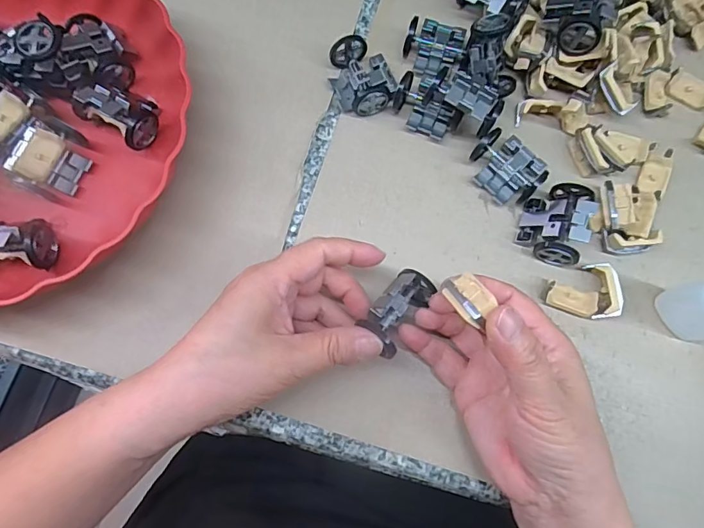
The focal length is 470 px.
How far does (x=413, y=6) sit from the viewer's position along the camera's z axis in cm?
36.5

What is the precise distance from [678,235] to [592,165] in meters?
0.076

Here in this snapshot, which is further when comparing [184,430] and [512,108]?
[512,108]

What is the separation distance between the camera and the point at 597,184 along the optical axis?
1.040 ft

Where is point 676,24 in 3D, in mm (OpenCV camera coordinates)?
(241, -178, 348)

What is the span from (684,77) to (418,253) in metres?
0.241

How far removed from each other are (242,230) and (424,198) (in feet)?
0.413

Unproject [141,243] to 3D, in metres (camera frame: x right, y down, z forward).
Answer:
(-0.139, -0.013, 0.309)

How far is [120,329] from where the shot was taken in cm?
29.6

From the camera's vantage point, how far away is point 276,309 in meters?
0.238

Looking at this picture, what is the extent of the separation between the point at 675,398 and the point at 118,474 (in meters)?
0.324

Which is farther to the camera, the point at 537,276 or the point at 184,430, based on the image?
the point at 537,276

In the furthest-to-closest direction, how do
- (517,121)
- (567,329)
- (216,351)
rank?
(517,121), (567,329), (216,351)

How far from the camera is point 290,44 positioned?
1.148 feet

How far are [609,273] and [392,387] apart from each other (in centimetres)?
15.5

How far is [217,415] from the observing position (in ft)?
0.737

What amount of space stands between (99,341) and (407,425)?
199 millimetres

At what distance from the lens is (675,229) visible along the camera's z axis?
322 millimetres

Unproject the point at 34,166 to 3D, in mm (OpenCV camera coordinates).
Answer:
(-202, -62, 297)

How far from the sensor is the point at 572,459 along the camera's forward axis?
220mm

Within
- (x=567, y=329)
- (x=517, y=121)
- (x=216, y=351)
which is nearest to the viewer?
(x=216, y=351)

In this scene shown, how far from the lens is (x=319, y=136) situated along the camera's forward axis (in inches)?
13.09

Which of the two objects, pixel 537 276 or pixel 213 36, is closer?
pixel 537 276
